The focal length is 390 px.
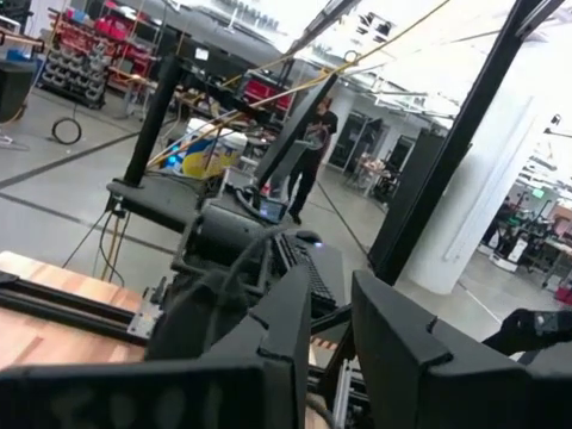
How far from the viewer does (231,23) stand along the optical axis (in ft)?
16.559

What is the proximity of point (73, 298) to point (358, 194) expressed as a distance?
16.684ft

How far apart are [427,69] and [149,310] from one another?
4989mm

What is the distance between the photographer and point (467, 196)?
3.931 metres

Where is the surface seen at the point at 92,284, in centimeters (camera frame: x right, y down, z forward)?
(-43.4, 15.7, 87.8)

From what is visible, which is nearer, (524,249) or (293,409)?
(293,409)

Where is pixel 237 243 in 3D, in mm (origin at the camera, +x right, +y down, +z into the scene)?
(-42, 25, 339)

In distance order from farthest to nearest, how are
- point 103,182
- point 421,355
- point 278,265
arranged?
point 103,182 → point 278,265 → point 421,355

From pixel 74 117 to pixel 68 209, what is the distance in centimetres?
247.8

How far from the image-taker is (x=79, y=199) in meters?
3.071

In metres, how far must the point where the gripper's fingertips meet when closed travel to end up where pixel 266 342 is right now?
0.047

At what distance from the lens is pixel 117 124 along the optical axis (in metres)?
5.367

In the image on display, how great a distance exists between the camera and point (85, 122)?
16.123ft

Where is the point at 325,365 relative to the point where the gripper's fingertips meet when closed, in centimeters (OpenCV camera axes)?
(7.9, 33.2, 78.5)

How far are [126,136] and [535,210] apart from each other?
551.9 cm

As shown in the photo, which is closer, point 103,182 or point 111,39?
point 103,182

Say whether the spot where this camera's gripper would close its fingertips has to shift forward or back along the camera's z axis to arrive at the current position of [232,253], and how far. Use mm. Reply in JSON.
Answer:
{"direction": "forward", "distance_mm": 228}

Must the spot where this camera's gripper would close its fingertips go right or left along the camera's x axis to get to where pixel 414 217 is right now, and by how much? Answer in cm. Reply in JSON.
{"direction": "right", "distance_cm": 23.3}

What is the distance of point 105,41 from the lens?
4.970 m

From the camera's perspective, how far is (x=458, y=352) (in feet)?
0.200

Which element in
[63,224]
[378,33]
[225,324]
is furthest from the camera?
[378,33]

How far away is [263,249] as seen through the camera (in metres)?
0.352

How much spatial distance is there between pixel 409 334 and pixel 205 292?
20.4 cm

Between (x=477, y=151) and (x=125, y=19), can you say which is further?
(x=125, y=19)

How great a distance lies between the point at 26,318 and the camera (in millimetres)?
723

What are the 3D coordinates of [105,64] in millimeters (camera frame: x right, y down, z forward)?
(-2333, -1936, 5069)

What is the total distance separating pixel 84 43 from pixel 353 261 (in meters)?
4.285
